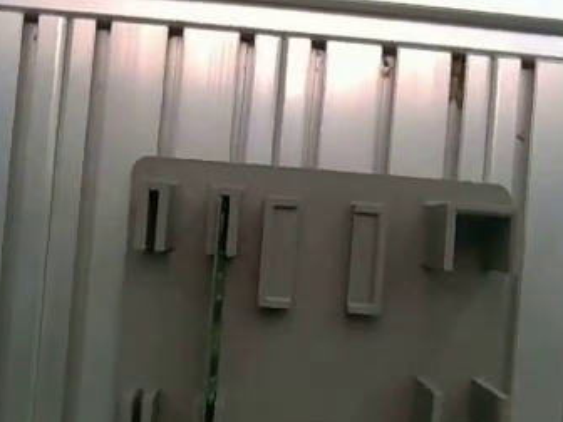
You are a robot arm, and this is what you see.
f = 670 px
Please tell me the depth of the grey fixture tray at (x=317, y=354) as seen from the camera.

Maybe 35.9 cm.

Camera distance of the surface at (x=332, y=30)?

Roughly 37.0 cm.

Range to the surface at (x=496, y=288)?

Around 36.4 cm.

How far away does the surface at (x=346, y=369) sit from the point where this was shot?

Roughly 35.9 cm from the viewpoint.

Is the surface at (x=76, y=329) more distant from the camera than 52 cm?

No

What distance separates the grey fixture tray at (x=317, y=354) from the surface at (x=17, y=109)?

About 21.3 cm, straight-line.

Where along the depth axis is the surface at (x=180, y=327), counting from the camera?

Close to 35.7 cm.

